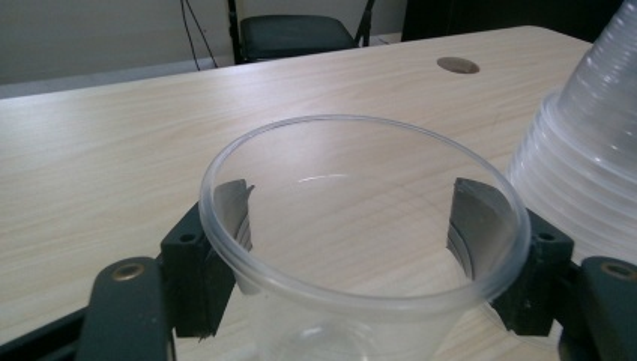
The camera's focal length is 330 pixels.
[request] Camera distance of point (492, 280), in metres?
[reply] 0.063 metres
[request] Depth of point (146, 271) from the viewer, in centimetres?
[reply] 6.5 centimetres
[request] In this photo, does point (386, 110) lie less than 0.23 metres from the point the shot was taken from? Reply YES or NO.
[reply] NO
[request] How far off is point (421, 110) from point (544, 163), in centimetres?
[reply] 19.5 centimetres
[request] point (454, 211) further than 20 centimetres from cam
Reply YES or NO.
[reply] NO
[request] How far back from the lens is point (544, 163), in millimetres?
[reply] 112 millimetres
